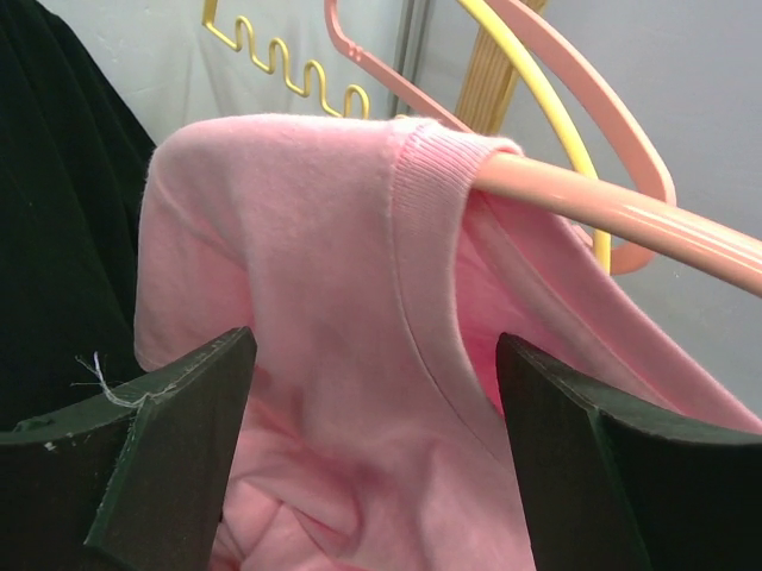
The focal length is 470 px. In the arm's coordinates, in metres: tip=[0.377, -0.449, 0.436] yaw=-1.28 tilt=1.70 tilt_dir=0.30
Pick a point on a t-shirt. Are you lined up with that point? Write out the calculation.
T-shirt: pixel (339, 237)
Spot straight below the gripper: (373, 341)
Offset right in the picture ≈ -0.014 m
Offset up in the picture ≈ 0.003 m
Picture right, in the arm's axes = (cos(yaw), sin(yaw)) = (cos(-1.28), sin(-1.28)) = (0.287, -0.958)
Picture up, in the arm's axes = (-sin(yaw), cos(yaw)) = (0.958, 0.287)
Move = offset right * picture right + offset up * picture up = -0.014 * (0.287, -0.958) + 0.003 * (0.958, 0.287) = (-0.001, 0.014) m
Goal = tip + move = (0.377, -0.449) + (-0.001, 0.014) = (0.376, -0.435) m
Distance to move = sqrt((-0.001)^2 + 0.014^2) = 0.014 m
Lined up (within 0.02 m)? 0.014 < 0.02, so yes
